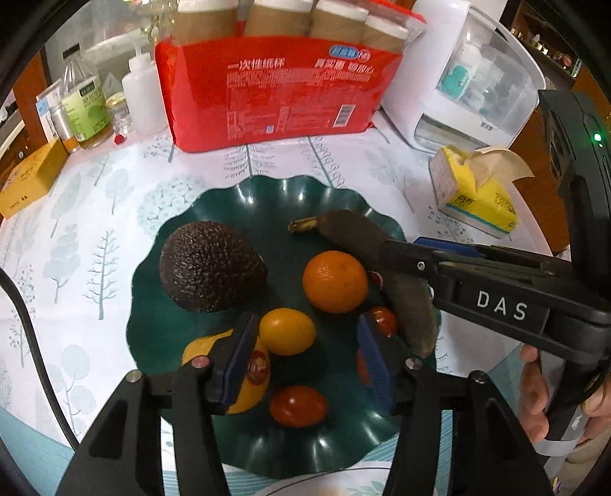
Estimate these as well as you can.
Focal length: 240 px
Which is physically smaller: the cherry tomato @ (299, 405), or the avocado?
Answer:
cherry tomato
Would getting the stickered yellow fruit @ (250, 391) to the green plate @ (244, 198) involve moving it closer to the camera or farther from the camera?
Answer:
farther
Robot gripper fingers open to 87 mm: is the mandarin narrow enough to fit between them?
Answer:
Yes
